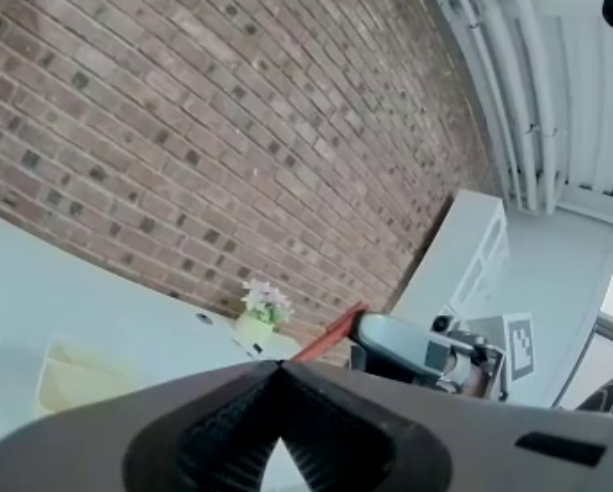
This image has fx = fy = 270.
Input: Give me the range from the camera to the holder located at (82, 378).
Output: The holder located at (82, 378) has a depth from the camera of 22.9 centimetres.
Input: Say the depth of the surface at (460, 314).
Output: The surface at (460, 314) is at a depth of 147.6 centimetres.
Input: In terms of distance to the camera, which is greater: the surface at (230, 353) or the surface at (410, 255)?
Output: Depth comparison of the surface at (230, 353) and the surface at (410, 255): the farther is the surface at (410, 255).
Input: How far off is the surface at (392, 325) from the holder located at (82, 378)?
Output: The vector from the holder located at (82, 378) to the surface at (392, 325) has a length of 32.6 centimetres.
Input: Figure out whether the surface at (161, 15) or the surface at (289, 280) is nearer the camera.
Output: Depth-wise, of the surface at (289, 280) and the surface at (161, 15), the nearer is the surface at (161, 15).
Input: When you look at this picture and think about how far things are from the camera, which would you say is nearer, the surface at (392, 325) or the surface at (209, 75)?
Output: Comparing the surface at (392, 325) with the surface at (209, 75), the nearer to the camera is the surface at (392, 325).
